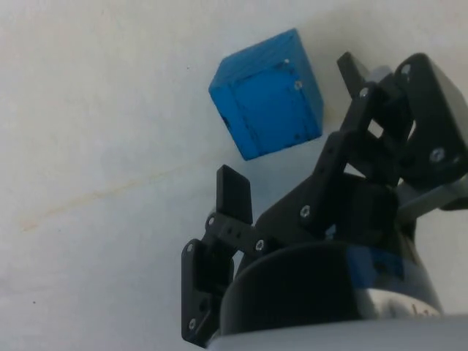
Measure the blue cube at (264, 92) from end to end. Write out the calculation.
True size ≈ 6.7 cm
Edges: (247, 47), (287, 148)
Size in pixels = √((287 − 247)² + (148 − 47)²) = 109 px
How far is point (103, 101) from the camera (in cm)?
31.3
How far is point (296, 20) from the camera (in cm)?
25.9
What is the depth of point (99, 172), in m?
0.35
